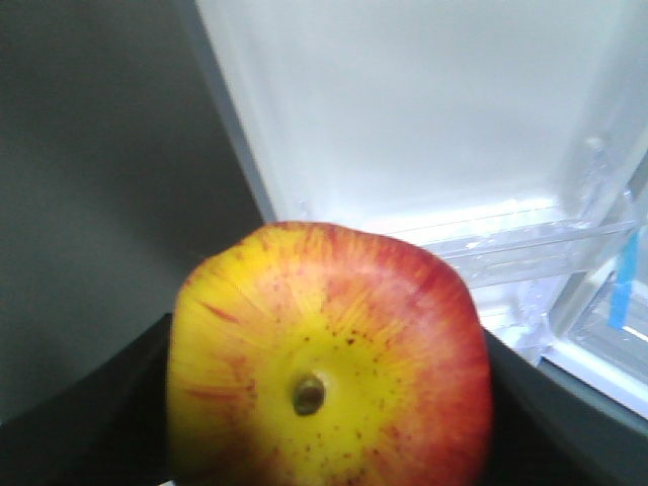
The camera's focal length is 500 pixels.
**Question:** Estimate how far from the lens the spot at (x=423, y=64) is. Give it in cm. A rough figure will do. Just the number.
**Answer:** 36

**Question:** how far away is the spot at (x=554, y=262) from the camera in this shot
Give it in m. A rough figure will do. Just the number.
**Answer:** 0.46

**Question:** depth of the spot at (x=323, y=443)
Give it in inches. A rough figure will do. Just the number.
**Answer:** 3

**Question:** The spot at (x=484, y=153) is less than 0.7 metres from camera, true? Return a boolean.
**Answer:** true

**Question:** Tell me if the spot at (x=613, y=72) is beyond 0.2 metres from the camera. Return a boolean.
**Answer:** true

